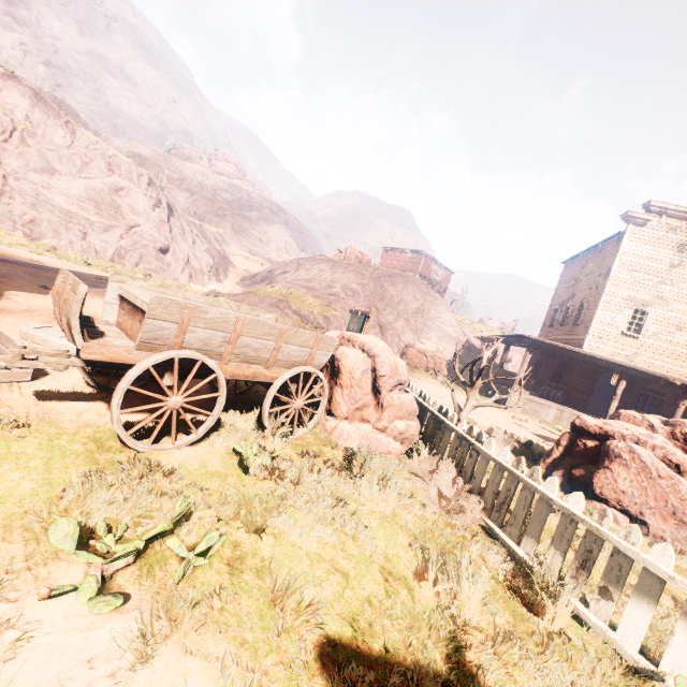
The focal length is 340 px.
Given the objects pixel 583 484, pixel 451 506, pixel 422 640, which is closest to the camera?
pixel 422 640

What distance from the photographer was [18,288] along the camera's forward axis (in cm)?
955

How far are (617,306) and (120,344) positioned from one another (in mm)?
23521

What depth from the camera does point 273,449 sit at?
4551mm

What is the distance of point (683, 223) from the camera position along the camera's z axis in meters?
18.4

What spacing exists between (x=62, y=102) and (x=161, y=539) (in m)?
85.4

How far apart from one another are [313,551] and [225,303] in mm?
3944

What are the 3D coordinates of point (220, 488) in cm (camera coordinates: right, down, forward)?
(-122, 144, 341)

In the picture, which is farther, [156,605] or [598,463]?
[598,463]

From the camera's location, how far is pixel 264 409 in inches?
181

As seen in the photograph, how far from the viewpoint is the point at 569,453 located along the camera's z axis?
23.5 ft

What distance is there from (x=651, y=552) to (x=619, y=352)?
68.2 ft

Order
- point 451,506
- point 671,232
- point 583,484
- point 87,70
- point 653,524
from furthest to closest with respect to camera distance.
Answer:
1. point 87,70
2. point 671,232
3. point 583,484
4. point 653,524
5. point 451,506

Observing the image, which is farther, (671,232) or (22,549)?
(671,232)

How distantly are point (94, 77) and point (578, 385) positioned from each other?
104m

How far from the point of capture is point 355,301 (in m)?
32.0

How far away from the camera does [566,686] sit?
7.81ft

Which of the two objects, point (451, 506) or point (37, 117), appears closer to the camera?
point (451, 506)

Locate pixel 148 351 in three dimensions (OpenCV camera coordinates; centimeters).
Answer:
(-201, 8, 354)

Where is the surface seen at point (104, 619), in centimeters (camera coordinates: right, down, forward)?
(-131, 151, 188)

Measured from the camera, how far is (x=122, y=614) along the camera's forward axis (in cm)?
195

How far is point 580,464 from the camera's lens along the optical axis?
6.78 metres

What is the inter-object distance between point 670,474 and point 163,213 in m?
38.3
